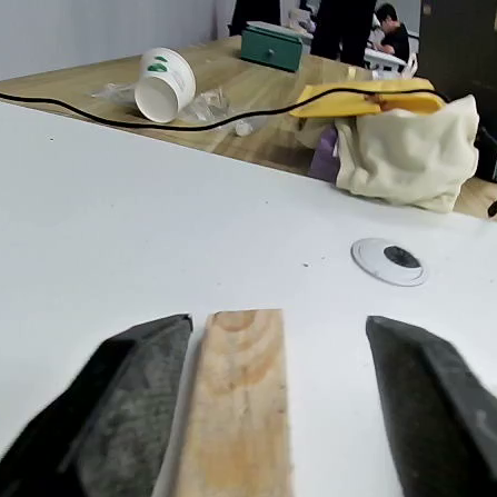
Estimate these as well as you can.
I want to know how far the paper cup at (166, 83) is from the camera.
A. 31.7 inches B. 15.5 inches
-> B. 15.5 inches
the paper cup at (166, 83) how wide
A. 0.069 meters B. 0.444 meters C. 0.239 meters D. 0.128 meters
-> A. 0.069 meters
